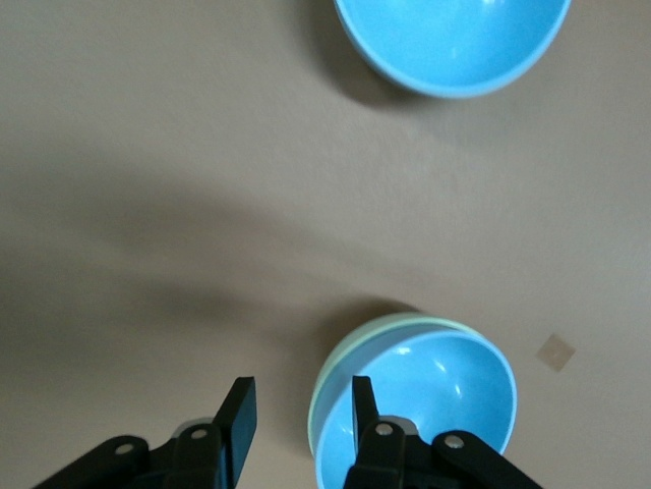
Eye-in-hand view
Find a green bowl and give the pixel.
(321, 385)
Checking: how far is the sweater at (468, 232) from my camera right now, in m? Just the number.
Can't see any sweater
